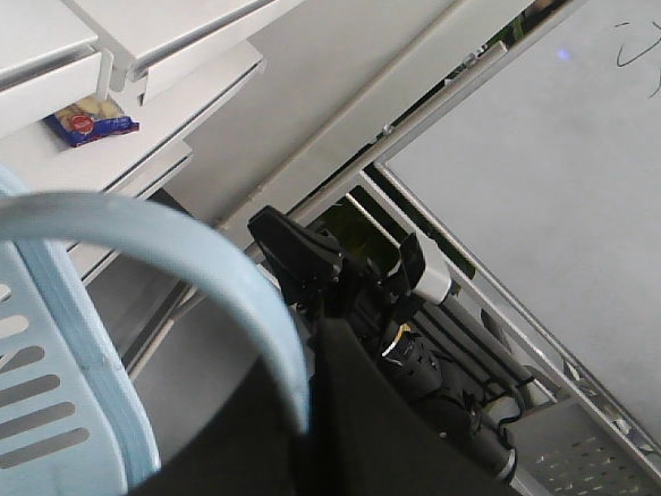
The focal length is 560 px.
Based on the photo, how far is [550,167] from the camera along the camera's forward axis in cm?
100.6

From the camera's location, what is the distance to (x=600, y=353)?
112.1cm

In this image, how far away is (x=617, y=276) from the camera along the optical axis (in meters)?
1.048

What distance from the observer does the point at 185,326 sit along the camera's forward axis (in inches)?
61.39

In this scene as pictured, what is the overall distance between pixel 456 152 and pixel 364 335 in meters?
0.669

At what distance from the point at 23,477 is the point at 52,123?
52.0 centimetres

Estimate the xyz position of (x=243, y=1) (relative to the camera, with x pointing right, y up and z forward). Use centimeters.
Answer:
(-8.5, 23.9, 53.1)

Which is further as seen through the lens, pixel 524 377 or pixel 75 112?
pixel 524 377

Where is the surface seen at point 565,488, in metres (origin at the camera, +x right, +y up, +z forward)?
(0.518, -0.531, 1.299)

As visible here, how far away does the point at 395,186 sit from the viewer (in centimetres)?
110.9

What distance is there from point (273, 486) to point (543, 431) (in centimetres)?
132.4

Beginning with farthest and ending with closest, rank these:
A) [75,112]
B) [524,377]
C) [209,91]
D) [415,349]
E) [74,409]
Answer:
[524,377], [209,91], [75,112], [415,349], [74,409]

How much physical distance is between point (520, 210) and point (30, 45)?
35.83 inches

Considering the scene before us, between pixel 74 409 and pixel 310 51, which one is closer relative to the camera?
pixel 74 409

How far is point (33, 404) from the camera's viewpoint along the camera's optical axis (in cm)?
28.0

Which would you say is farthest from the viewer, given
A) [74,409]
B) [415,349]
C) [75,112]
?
[75,112]

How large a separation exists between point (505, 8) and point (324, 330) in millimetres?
1225

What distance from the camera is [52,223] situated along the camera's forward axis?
0.081 meters

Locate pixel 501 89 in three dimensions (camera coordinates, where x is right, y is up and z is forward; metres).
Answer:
(0.297, 0.276, 0.977)

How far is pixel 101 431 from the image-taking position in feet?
0.942

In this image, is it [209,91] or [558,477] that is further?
[558,477]

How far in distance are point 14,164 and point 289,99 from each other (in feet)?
2.706

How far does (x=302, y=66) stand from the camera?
1.316m
